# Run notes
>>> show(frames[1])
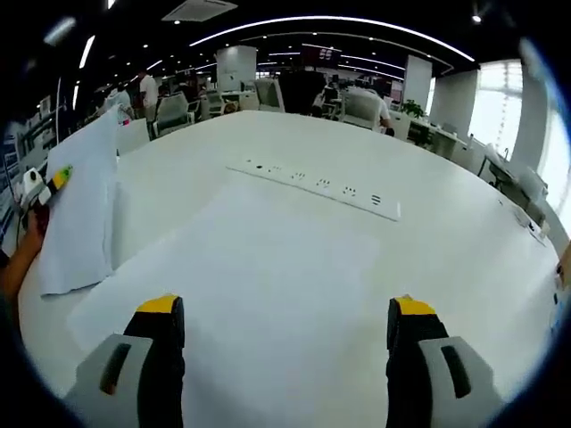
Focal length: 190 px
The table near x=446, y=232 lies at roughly 0.208 m from the camera.
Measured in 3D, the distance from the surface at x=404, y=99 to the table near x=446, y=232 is 5.539 m.
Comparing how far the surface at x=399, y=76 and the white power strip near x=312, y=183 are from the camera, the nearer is the white power strip near x=312, y=183.
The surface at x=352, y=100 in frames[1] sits 1.701 m from the camera.
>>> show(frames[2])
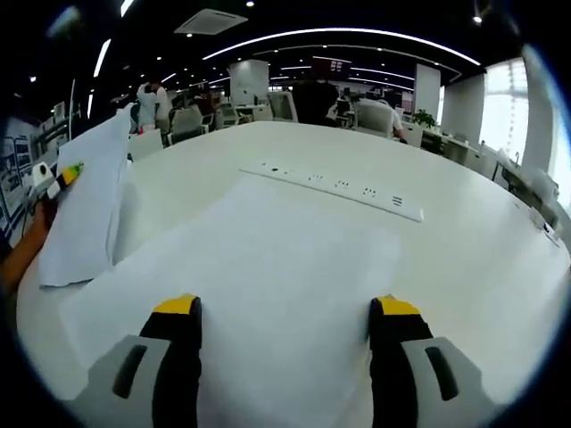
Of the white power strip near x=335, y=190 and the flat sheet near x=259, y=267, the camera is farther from the white power strip.
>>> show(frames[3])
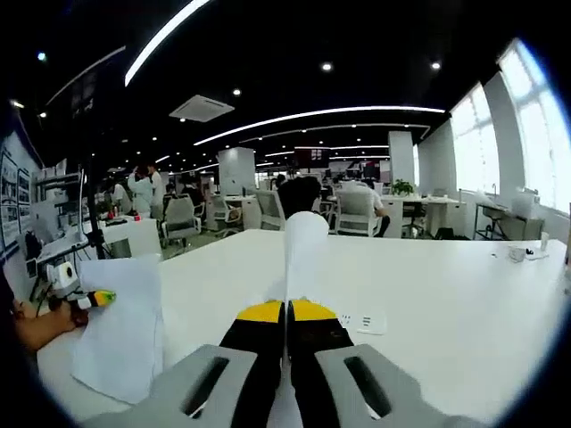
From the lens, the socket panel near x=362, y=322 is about 0.295 m away.
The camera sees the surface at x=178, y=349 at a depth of 0.224 m.
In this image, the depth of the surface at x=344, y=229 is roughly 2.339 m.
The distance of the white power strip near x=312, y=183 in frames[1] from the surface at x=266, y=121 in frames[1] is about 0.479 m.
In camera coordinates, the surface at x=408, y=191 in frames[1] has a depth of 0.289 m.
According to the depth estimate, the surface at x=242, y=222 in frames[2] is 0.194 m from the camera.
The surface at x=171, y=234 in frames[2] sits 0.177 m from the camera.
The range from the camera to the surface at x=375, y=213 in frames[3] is 2.208 m.
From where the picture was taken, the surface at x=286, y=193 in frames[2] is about 0.246 m away.
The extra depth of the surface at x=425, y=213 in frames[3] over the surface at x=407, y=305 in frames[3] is 2.786 m.
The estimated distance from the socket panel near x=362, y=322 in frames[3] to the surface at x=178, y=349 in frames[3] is 0.340 m.
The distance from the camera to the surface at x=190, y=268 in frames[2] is 0.141 m.
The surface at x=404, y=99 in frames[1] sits 3.592 m from the camera.
